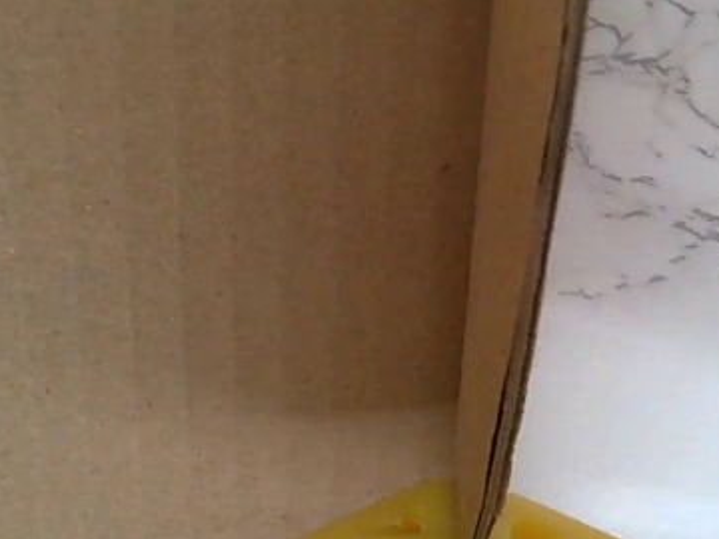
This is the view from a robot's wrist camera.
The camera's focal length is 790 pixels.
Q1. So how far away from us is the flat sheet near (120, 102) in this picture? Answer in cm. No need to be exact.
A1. 11 cm

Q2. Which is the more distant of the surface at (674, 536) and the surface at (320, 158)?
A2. the surface at (674, 536)

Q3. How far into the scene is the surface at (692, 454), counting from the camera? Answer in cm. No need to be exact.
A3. 14 cm

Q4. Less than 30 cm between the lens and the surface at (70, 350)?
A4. yep

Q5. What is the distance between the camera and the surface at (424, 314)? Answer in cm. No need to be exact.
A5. 12 cm

